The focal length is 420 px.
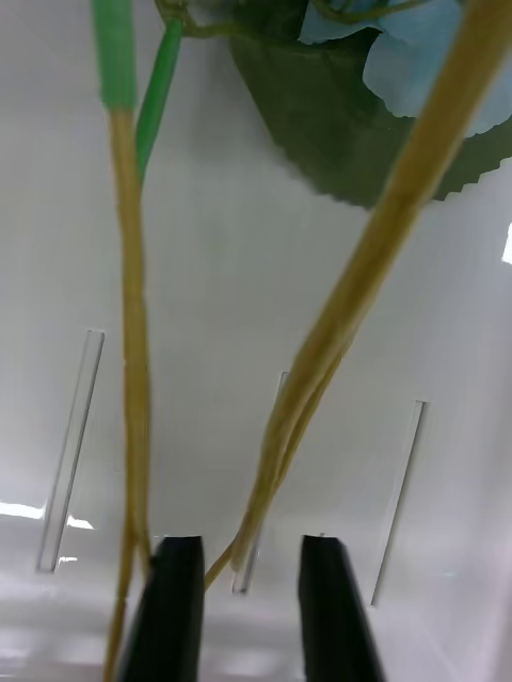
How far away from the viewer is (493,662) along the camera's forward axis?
154 millimetres

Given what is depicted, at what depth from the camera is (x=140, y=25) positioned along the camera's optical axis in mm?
124

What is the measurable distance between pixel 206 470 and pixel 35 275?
79mm

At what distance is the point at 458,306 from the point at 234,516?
0.105 meters

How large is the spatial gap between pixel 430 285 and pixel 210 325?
0.250 ft

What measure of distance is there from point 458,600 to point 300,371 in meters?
0.106

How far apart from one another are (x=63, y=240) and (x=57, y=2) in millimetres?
67

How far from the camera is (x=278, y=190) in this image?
0.132m

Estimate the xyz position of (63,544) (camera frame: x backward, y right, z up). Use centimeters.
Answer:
(-12.8, -5.9, -6.3)

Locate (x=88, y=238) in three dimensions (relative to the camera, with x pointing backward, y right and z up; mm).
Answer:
(-124, -49, 31)

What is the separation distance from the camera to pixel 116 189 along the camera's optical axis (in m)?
0.123

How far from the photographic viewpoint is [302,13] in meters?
0.118

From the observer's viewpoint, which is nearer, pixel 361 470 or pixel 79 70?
pixel 79 70

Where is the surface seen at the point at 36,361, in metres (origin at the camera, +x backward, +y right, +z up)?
(-0.124, -0.065, -0.006)

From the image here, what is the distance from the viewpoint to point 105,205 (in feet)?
0.406

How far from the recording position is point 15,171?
0.120 m

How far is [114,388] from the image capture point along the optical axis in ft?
0.421

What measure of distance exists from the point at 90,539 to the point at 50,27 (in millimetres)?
153

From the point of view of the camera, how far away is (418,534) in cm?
14.8
